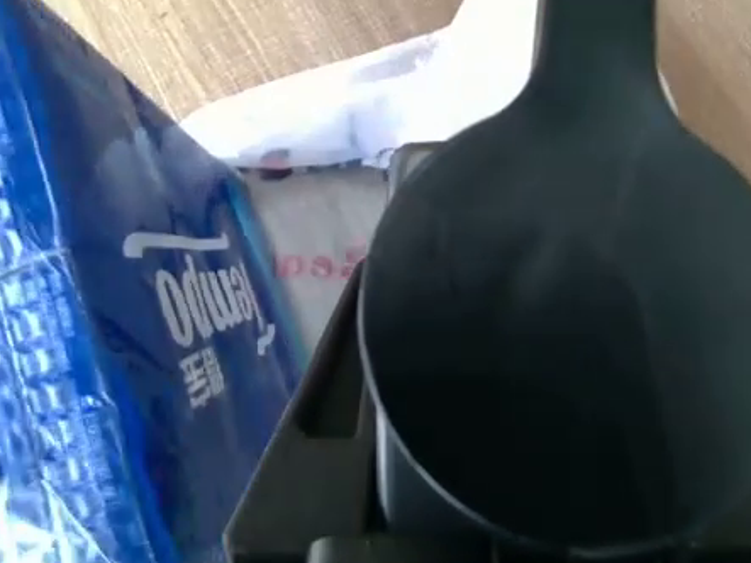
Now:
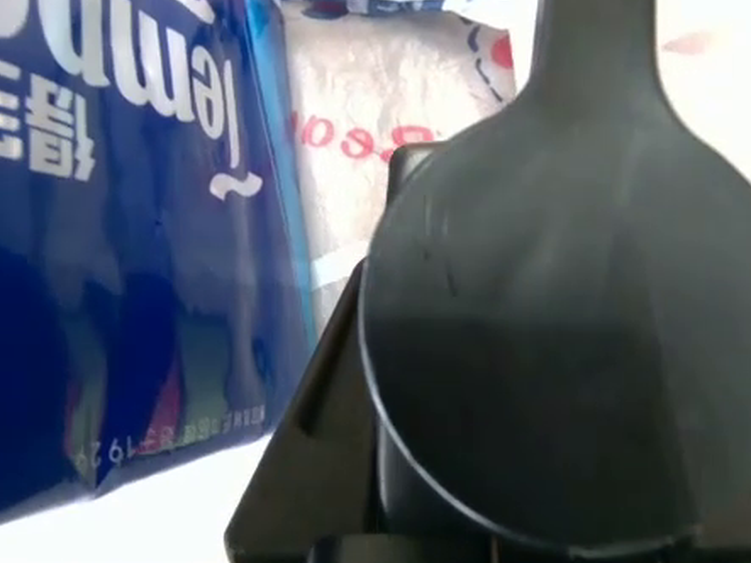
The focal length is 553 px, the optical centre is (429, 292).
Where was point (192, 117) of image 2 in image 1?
[241, 317]
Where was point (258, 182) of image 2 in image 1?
[272, 328]
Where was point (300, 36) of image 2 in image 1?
[263, 197]
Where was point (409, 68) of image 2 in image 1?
[346, 206]
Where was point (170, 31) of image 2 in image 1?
[219, 271]
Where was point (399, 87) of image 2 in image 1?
[342, 221]
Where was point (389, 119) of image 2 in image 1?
[340, 245]
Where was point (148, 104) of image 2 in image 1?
[227, 326]
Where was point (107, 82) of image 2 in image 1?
[213, 329]
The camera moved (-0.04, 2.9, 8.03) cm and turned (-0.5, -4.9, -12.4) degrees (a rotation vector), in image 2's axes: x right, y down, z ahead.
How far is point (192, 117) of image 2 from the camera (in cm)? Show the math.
Same point in image 1: (241, 317)
Lens distortion: small
Corrected for the turn = (241, 317) rotated by (0.5, 4.9, 12.4) degrees = (292, 277)
Parallax in y = 277 − 117 = 160 px
Pixels from centre = 277 − 292 = -15 px
Depth = (focal length × move down − pixels from centre × move ahead) ÷ parallax = (553 × 2.9 − (-15) × 8.03) ÷ 160 = (1603.7 − (-120.45)) ÷ 160 = 1724.15 ÷ 160 = 10.8 cm
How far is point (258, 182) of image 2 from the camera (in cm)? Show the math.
Same point in image 1: (272, 328)
Lens distortion: small
Corrected for the turn = (272, 328) rotated by (0.5, 4.9, 12.4) degrees = (318, 294)
Parallax in y = 294 − 182 = 112 px
Pixels from centre = 294 − 292 = 2 px
Depth = (focal length × move down − pixels from centre × move ahead) ÷ parallax = (553 × 2.9 − 2 × 8.03) ÷ 112 = (1603.7 − 16.06) ÷ 112 = 1587.64 ÷ 112 = 14.2 cm
